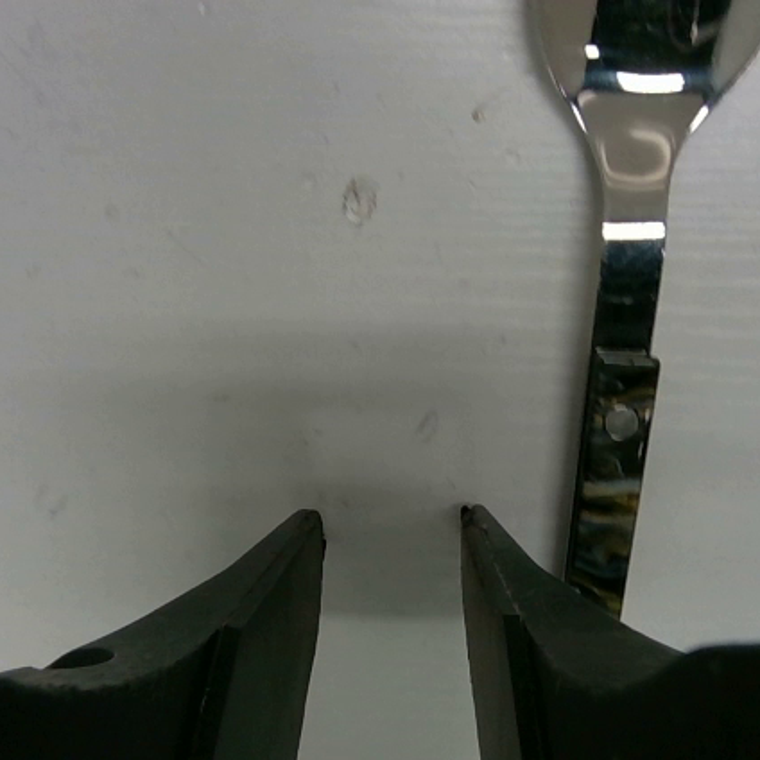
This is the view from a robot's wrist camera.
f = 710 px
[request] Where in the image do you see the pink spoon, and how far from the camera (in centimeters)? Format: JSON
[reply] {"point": null, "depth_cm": null}
